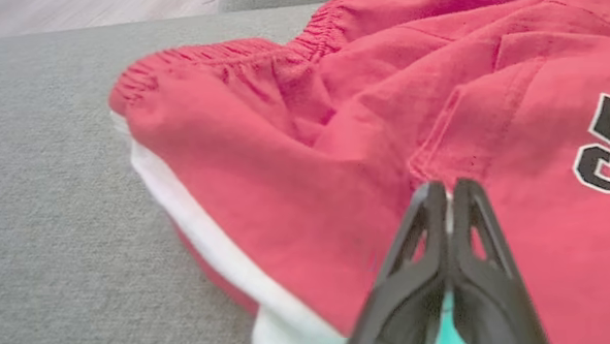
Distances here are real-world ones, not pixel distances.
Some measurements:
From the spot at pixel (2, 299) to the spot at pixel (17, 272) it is 0.011 metres.
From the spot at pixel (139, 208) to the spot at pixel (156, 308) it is 0.048 metres.
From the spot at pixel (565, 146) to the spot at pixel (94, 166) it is 0.186 metres.
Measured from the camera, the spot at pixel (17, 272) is 0.200 metres away.
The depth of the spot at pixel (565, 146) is 0.143 metres.
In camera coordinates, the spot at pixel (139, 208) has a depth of 0.207 metres.
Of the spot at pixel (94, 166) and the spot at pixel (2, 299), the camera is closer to the spot at pixel (2, 299).
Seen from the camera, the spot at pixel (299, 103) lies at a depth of 0.187 metres.
